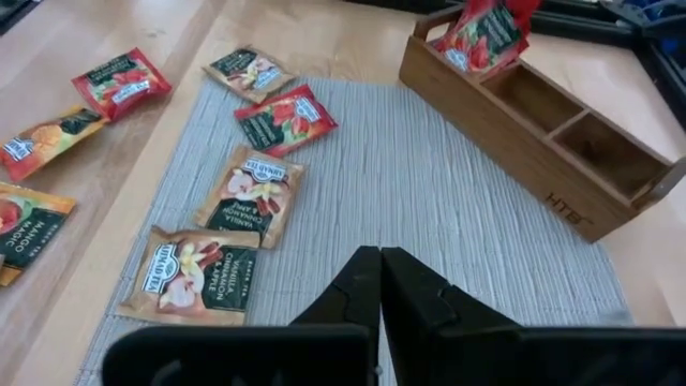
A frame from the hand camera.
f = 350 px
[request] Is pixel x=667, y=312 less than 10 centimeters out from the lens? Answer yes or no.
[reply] No
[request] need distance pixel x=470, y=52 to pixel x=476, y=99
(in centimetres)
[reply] Looks like 6.0 centimeters.
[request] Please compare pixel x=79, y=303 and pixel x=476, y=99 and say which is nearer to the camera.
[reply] It's pixel x=79, y=303.
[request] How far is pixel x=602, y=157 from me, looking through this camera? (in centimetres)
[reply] Maybe 30.3 centimeters.
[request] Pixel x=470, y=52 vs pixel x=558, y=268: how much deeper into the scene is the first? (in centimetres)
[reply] Looks like 6.7 centimeters.
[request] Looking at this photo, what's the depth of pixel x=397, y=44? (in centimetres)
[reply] 40.9 centimeters or so.
